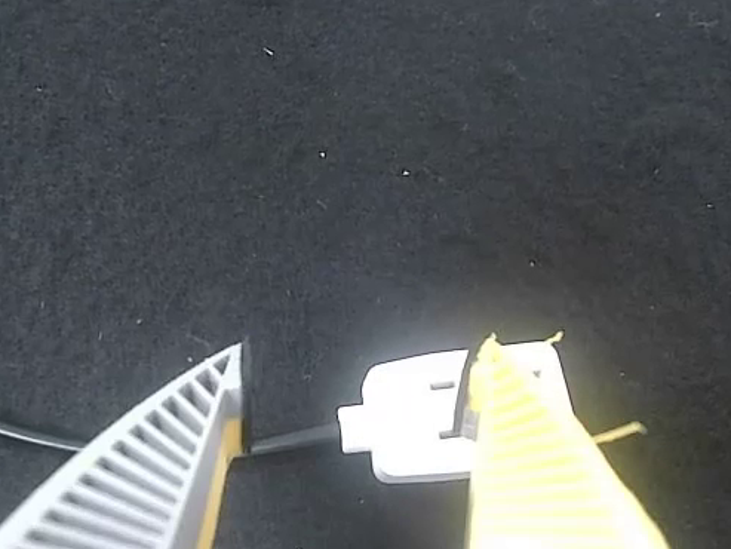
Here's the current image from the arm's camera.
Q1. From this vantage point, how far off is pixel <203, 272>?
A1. 18.9 centimetres

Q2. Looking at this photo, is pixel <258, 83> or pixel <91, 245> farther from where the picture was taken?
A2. Pixel <258, 83>

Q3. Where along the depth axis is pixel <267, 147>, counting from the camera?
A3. 21.0 centimetres

